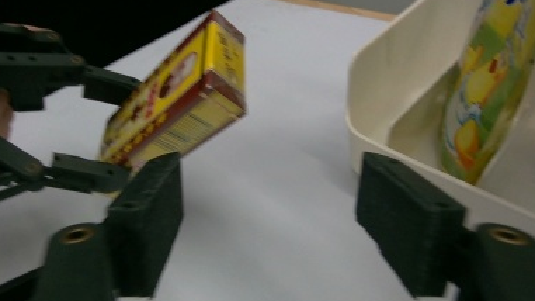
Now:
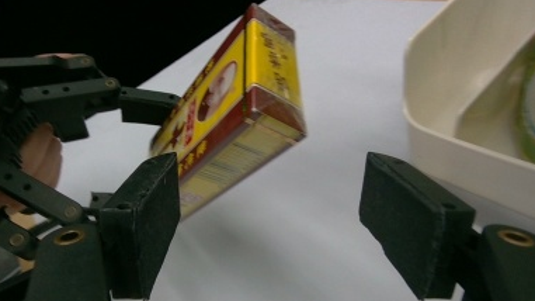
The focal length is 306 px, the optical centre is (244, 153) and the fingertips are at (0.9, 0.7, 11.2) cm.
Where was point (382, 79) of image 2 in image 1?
[331, 87]
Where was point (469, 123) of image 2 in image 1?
[400, 135]
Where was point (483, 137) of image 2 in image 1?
[411, 148]
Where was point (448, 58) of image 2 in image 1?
[388, 74]
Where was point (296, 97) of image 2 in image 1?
[241, 84]
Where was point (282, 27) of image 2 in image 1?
[236, 31]
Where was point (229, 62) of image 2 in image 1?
[190, 52]
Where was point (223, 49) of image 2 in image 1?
[186, 42]
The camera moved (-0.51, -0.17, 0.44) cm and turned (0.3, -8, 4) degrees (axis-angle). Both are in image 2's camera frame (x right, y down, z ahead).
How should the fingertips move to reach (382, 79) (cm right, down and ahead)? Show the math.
In image 1: (331, 87)
Lens distortion: small
Without the rotation = (331, 87) rotated by (-0.3, 8, -4) degrees = (374, 78)
Disparity in x = 374 - 382 = -8 px, too small to triangulate
Estimated depth ≈ 29.8 cm
Right of the camera = (x - centre x) × depth / focal length = (382 - 244) × 29.8 / 306 = 13.4 cm
Down from the camera = (y - centre y) × depth / focal length = (79 - 153) × 29.8 / 306 = -7.2 cm
From the fingertips = (right, down, depth) - fingertips = (13.4, -7.2, 29.8) - (0.9, 0.7, 11.2) = (12.5, -7.9, 18.6) cm
If I closed now, would that point be between the fingertips? no
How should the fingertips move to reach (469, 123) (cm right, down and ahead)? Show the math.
In image 1: (400, 135)
Lens distortion: small, but the point shifts too little to triangulate reliably
Estimated depth ≈ 17.5 cm
Right of the camera = (x - centre x) × depth / focal length = (469 - 244) × 17.5 / 306 = 12.9 cm
Down from the camera = (y - centre y) × depth / focal length = (123 - 153) × 17.5 / 306 = -1.7 cm
From the fingertips = (right, down, depth) - fingertips = (12.9, -1.7, 17.5) - (0.9, 0.7, 11.2) = (12.0, -2.4, 6.3) cm
If I closed now, would that point be between the fingertips? no
